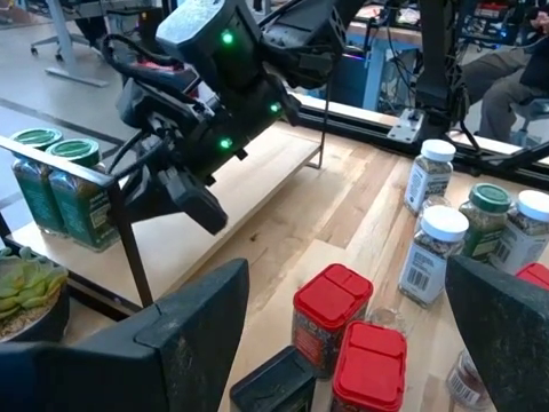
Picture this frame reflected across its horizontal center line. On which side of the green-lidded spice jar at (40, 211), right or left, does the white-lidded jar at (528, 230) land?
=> right
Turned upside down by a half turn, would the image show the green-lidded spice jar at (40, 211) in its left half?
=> no
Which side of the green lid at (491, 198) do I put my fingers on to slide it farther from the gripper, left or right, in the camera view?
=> left
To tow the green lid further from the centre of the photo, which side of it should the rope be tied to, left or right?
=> right
